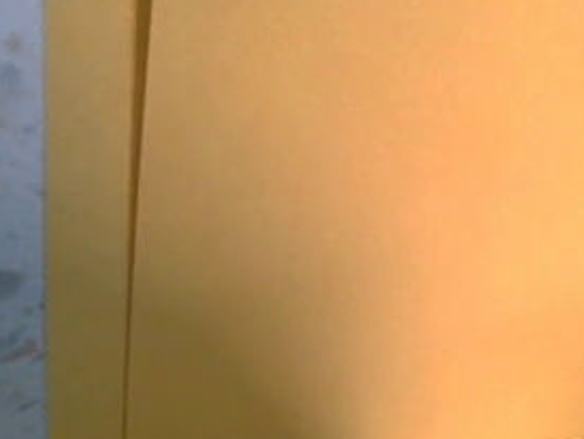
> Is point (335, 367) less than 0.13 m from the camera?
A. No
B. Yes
B.
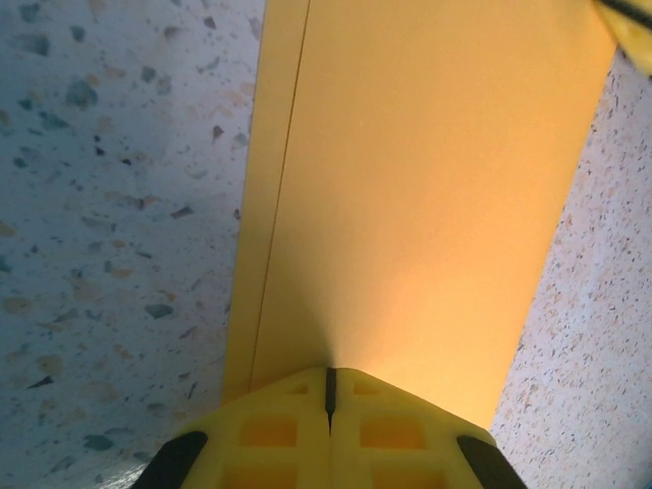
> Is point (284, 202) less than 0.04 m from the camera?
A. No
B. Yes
A.
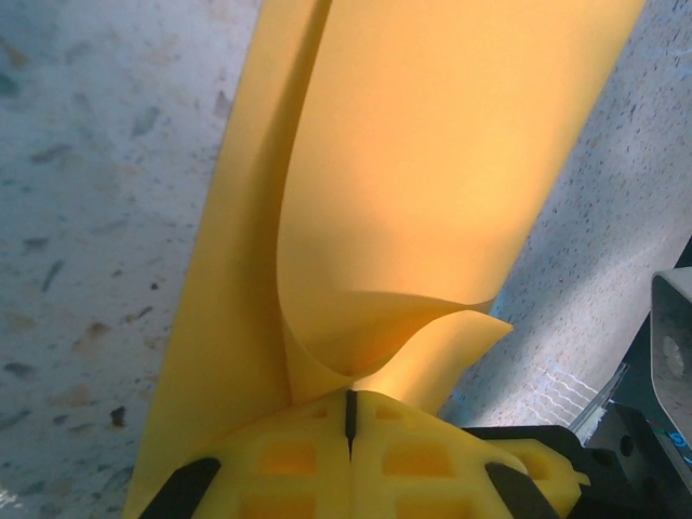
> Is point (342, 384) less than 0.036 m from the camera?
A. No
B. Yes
A.
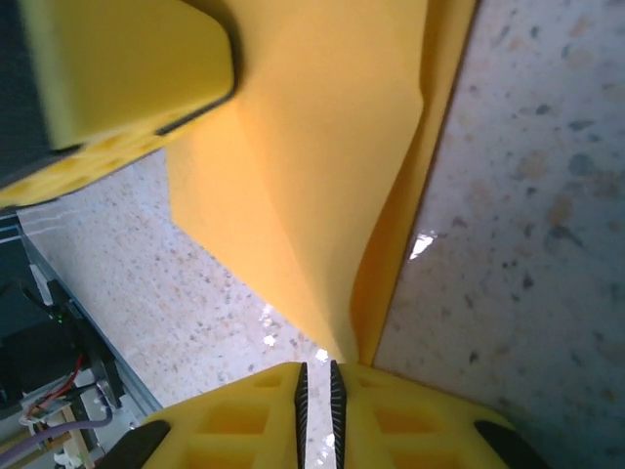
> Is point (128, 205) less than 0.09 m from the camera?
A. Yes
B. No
B.
